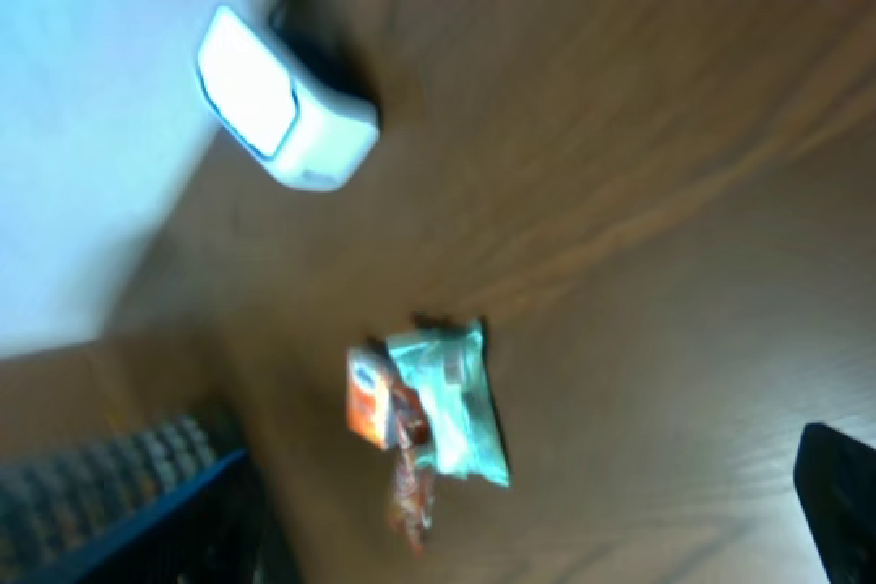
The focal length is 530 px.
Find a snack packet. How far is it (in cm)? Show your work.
Location: (438, 356)
Edges: (433, 329), (461, 478)
Apparent size = √((461 − 433)² + (478 − 329)²) = 152 px
Real size ≈ 11.9 cm
Distance = focal length × real size ÷ apparent size = 530 × 11.9 ÷ 152 = 41.5 cm
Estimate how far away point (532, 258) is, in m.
0.372
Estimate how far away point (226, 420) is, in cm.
66.5
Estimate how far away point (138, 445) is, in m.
0.581
